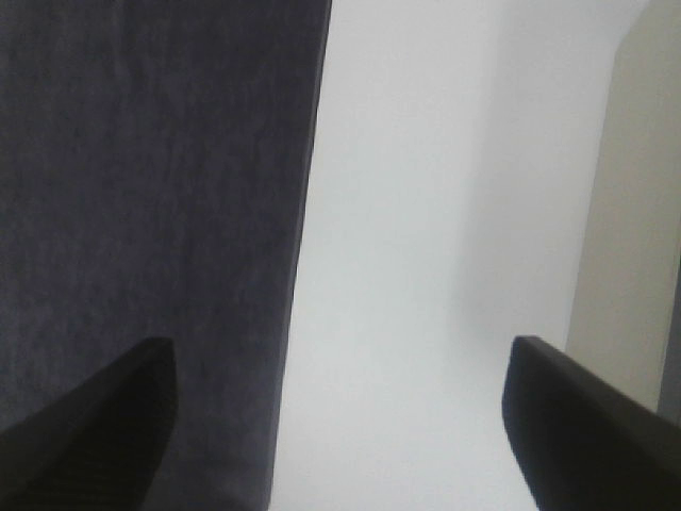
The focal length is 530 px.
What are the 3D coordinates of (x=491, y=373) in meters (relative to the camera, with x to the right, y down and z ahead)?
(0.121, 0.110, 0.432)

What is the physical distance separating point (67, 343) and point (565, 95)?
1.558ft

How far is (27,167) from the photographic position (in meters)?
0.478

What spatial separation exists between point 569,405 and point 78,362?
45.7cm

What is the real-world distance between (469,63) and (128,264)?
346 millimetres

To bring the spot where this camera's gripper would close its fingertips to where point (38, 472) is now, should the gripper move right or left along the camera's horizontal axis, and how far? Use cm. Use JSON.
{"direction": "left", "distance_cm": 3.8}

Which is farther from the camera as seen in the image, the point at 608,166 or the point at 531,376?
the point at 608,166

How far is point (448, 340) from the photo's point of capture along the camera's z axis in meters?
0.439

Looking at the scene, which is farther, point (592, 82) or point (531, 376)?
point (592, 82)

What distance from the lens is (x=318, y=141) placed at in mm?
476

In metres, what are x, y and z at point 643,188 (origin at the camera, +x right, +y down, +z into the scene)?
(0.180, -0.029, 0.320)

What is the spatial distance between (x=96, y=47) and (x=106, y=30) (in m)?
0.018

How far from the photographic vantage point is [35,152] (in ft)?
1.571

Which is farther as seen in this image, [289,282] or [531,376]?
[289,282]

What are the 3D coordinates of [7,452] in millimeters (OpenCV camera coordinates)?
(-46, 30, 74)

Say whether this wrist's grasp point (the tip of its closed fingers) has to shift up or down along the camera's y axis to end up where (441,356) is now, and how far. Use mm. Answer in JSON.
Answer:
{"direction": "down", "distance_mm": 66}

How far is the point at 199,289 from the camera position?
1.494 ft

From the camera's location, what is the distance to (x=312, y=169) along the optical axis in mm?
473

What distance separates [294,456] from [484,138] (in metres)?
0.311

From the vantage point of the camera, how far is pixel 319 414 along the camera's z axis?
442 mm

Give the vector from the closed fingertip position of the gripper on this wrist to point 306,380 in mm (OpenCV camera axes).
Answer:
(-28, 89, 327)

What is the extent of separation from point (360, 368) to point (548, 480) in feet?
1.147

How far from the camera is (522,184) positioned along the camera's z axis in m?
0.450

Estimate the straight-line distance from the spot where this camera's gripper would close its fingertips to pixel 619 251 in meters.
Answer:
0.285

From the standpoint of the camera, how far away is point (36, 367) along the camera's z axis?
0.461 meters
